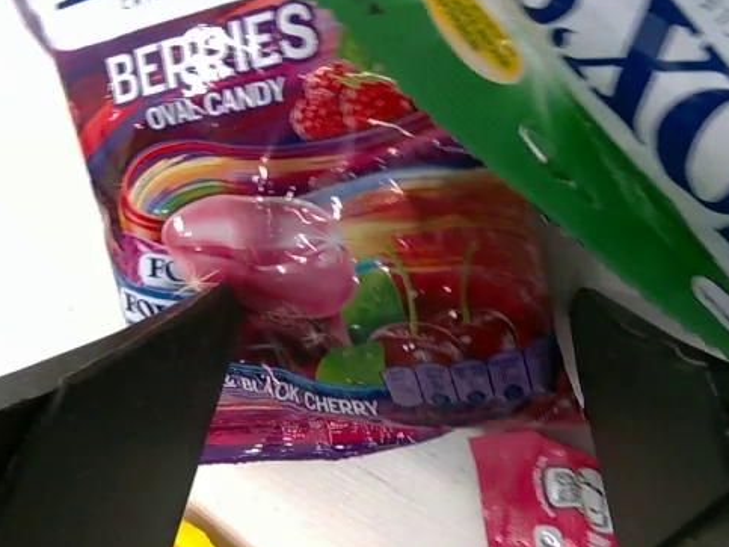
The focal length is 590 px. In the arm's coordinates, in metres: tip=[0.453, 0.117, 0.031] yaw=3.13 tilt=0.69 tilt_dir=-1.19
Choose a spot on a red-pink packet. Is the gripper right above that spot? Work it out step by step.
Red-pink packet: at (548, 514)
Spot straight below the gripper: (402, 301)
Error right in the image: about 0.039 m
Error up in the image: about -0.066 m
Image right, in the arm's axes = (cos(yaw), sin(yaw)) = (cos(3.13), sin(3.13)) = (-1.000, 0.012)
Image up, in the arm's axes = (-sin(yaw), cos(yaw)) = (-0.012, -1.000)
Move = error right * image right + error up * image up = 0.039 * (-1.000, 0.012) + (-0.066) * (-0.012, -1.000) = (-0.038, 0.066) m
Goal = tip + move = (0.453, 0.117) + (-0.038, 0.066) = (0.415, 0.183) m
Length of the move = sqrt((-0.038)^2 + 0.066^2) = 0.076 m
Lined up (within 0.02 m)? 0.076 >= 0.02, so no
